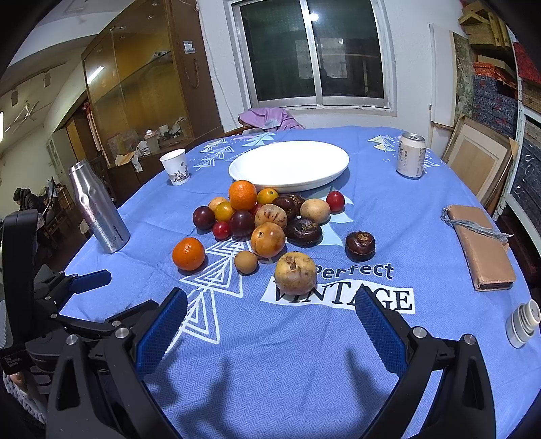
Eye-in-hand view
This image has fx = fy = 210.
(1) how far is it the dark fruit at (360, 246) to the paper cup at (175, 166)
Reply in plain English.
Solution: Around 46.8 centimeters.
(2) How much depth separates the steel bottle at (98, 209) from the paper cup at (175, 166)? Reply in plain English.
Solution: Just about 18.9 centimeters.
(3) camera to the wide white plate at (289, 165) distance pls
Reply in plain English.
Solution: Maybe 46.3 centimeters.
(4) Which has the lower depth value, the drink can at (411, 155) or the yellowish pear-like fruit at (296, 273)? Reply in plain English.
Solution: The yellowish pear-like fruit is closer to the camera.
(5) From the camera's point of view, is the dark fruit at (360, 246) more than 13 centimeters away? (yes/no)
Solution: yes
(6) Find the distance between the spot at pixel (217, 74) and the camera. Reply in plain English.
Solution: 126.3 centimeters or so.
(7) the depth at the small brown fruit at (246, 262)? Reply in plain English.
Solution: 24.1 centimeters.
